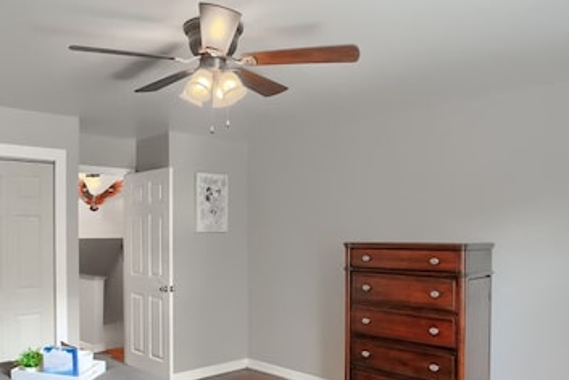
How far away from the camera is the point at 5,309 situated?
3.60 metres

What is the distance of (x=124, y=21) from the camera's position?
2.29 meters

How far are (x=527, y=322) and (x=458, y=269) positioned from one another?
640mm

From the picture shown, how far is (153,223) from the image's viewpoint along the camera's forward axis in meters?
4.68

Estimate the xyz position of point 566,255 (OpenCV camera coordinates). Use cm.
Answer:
(167, 41, 351)

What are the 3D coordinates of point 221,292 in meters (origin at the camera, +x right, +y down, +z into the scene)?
(-0.61, 0.99, 4.99)

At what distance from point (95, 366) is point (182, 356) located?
242 centimetres

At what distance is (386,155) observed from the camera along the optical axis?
4357 millimetres

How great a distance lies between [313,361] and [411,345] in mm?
1270

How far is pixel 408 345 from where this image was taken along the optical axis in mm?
3635

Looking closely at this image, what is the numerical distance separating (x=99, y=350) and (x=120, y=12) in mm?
4450

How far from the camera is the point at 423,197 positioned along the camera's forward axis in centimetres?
415

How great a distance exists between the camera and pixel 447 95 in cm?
388

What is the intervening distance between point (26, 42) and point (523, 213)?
3.15m

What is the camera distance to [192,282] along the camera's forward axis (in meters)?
4.73

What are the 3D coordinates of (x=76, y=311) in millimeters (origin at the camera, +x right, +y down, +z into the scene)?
(-1683, 985, 3994)

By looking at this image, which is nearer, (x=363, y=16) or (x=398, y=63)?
(x=363, y=16)

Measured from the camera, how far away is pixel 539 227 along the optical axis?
11.9ft

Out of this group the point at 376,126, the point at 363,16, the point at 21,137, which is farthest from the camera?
the point at 376,126

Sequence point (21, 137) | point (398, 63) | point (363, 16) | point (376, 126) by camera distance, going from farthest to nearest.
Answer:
point (376, 126) → point (21, 137) → point (398, 63) → point (363, 16)

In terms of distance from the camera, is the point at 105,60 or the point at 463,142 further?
the point at 463,142

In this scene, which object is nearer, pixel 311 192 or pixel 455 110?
pixel 455 110

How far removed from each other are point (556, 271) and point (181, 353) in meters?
2.93
